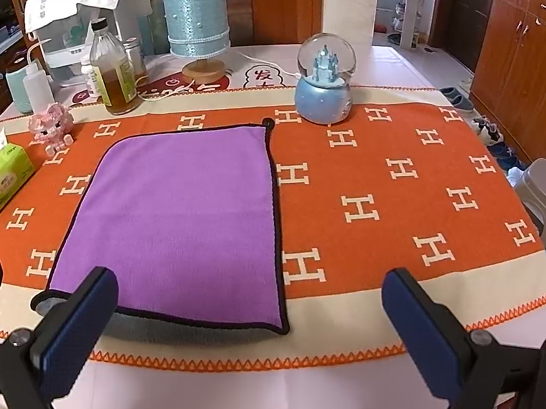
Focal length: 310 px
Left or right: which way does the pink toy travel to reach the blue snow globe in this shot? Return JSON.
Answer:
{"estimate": "right"}
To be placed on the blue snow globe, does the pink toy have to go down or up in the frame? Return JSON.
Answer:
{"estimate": "up"}
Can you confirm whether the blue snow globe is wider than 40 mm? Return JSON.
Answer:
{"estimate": true}
